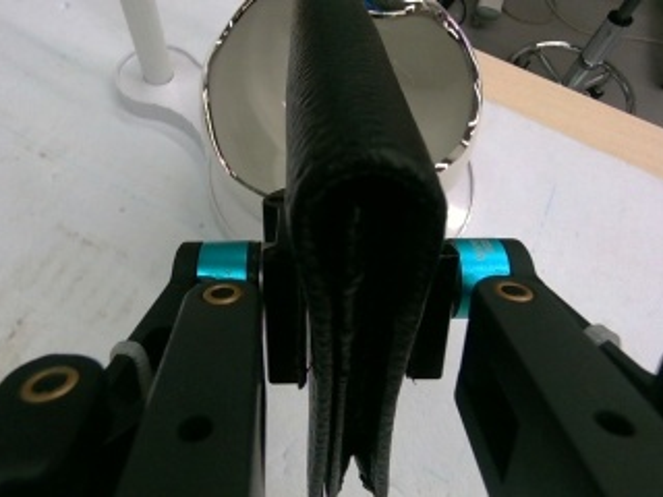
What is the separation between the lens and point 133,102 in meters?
0.29

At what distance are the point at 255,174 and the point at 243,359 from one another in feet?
0.54

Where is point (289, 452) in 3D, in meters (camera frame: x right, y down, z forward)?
(-0.021, 0.100, 0.218)

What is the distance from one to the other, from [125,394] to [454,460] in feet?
0.67

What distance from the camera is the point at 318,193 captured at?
0.199 feet

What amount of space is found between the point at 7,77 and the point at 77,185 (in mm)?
114

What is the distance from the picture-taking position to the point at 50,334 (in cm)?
22.9

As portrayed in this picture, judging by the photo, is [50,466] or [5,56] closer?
[50,466]

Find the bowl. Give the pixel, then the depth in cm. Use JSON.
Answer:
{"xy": [243, 94], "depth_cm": 22.8}

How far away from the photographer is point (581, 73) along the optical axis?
1.05 m

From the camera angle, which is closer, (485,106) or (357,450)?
(357,450)

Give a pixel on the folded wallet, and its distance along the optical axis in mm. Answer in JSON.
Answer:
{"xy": [355, 156], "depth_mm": 59}

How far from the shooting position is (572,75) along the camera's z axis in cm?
107.2

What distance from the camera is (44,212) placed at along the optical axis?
26.0 cm

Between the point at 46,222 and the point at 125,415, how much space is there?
0.25 metres

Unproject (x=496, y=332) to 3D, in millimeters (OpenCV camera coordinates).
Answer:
(25, 13, 70)

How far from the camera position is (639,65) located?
137.9cm

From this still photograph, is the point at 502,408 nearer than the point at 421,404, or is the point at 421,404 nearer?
the point at 502,408

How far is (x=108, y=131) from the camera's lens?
0.961 feet
